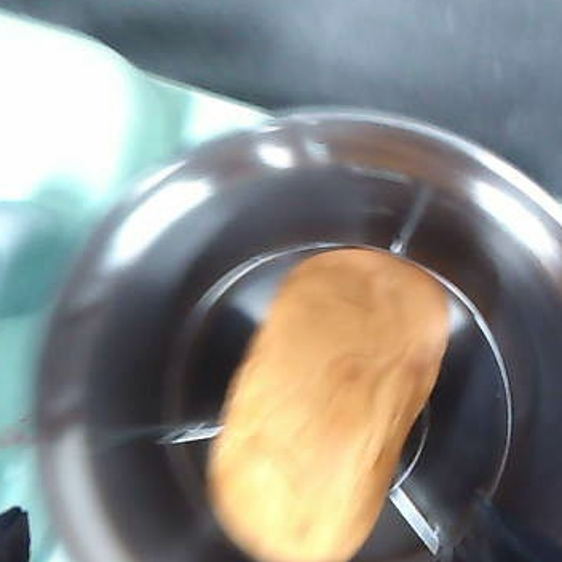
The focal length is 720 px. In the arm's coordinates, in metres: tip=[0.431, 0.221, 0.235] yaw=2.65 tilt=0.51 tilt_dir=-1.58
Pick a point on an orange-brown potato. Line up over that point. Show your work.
Orange-brown potato: pixel (332, 404)
Where the gripper would land: (318, 487)
Error right in the picture ≈ 0.004 m
Error up in the picture ≈ 0.022 m
Picture right, in the arm's axes = (cos(yaw), sin(yaw)) = (cos(2.65), sin(2.65)) = (-0.882, 0.472)
Picture up, in the arm's axes = (-sin(yaw), cos(yaw)) = (-0.472, -0.882)
Move = error right · picture right + error up · picture up = 0.004 · (-0.882, 0.472) + 0.022 · (-0.472, -0.882) = (-0.014, -0.018) m
New position = tip + move = (0.431, 0.221) + (-0.014, -0.018) = (0.417, 0.203) m
Length of the move = √((-0.014)² + (-0.018)²) = 0.023 m
Lined up before the move (within 0.02 m)? 0.023 ≥ 0.02, so no
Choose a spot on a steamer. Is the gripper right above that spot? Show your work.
Steamer: pixel (558, 264)
Where the gripper would land: (318, 487)
Error right in the picture ≈ 0.057 m
Error up in the picture ≈ 0.053 m
Picture right, in the arm's axes = (cos(yaw), sin(yaw)) = (cos(2.65), sin(2.65)) = (-0.882, 0.472)
Picture up, in the arm's axes = (-sin(yaw), cos(yaw)) = (-0.472, -0.882)
Move = error right · picture right + error up · picture up = 0.057 · (-0.882, 0.472) + 0.053 · (-0.472, -0.882) = (-0.075, -0.020) m
New position = tip + move = (0.431, 0.221) + (-0.075, -0.020) = (0.356, 0.201) m
Length of the move = √((-0.075)² + (-0.020)²) = 0.078 m
Lined up (within 0.02 m)? 0.078 ≥ 0.02, so no
